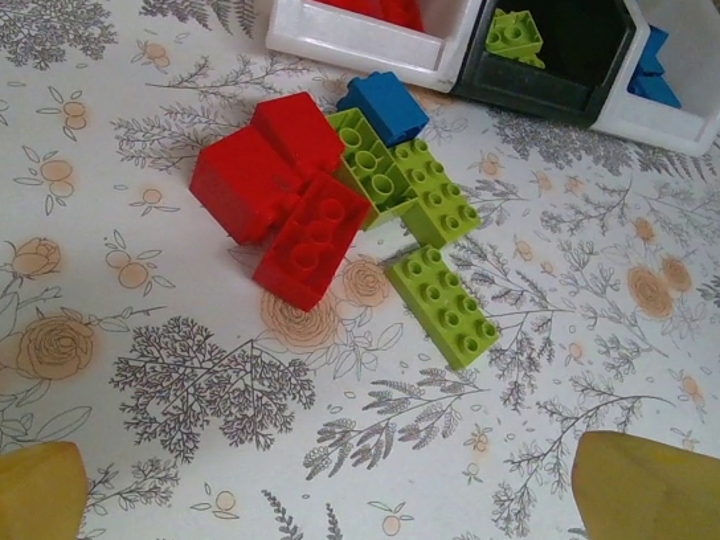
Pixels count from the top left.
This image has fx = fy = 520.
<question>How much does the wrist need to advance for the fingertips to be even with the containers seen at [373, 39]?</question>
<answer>about 10.1in</answer>
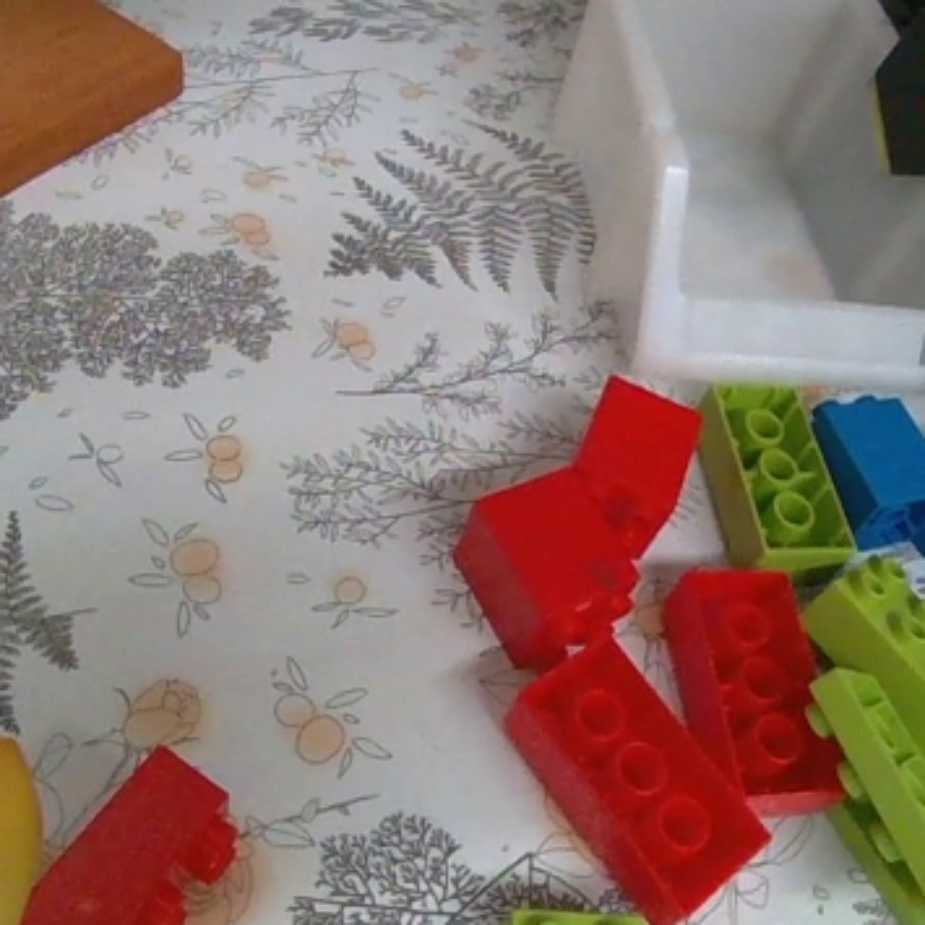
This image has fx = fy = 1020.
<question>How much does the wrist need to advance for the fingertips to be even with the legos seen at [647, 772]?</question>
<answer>about 4.6in</answer>
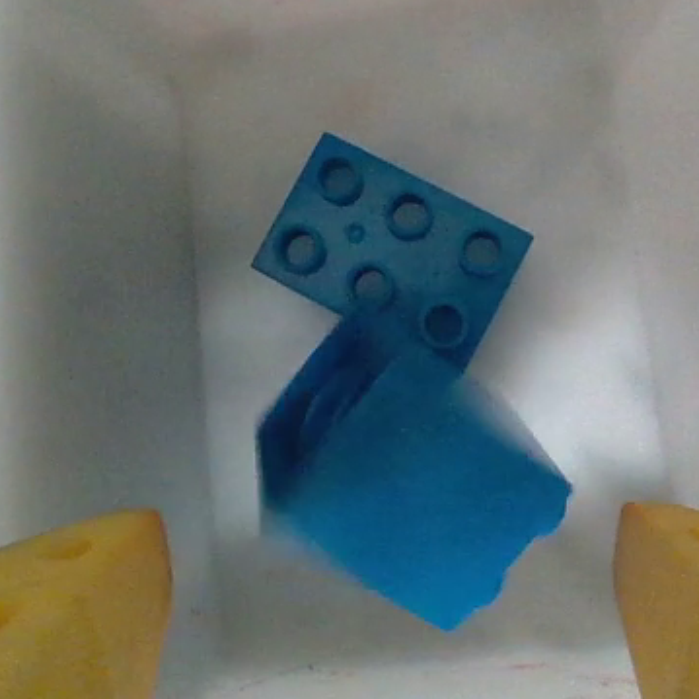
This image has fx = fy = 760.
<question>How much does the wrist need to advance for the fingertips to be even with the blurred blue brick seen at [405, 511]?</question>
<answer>about 0.9in</answer>
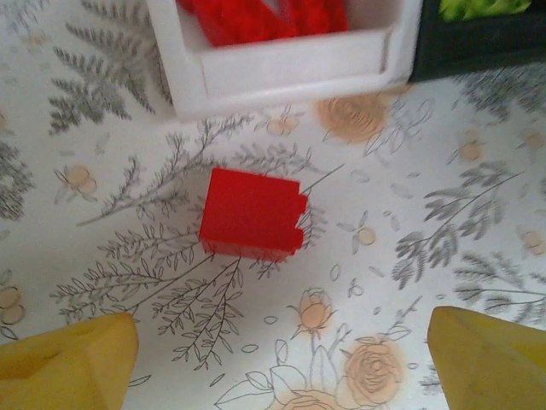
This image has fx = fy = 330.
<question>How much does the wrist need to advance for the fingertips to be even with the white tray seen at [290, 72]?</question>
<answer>about 3.8in</answer>
